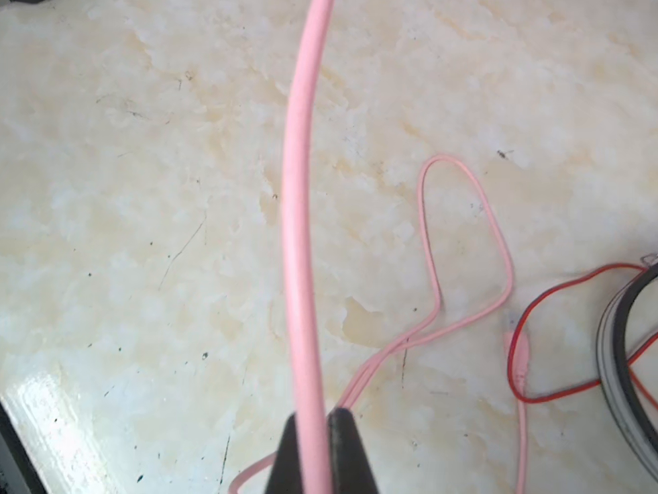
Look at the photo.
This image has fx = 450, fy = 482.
Prompt: Please determine how far apart the surface at 195,167 and the surface at 155,98 are.
A. 0.079 m
B. 0.037 m
Response: A.

Prompt: What's the camera depth reading for the surface at 133,474?
A. 0.054 m
B. 0.312 m
C. 0.174 m
D. 0.097 m
Response: B.

Prompt: Looking at this photo, is the surface at 195,167 farther from the camera than the surface at 353,25?
A. Yes
B. No
Response: B.

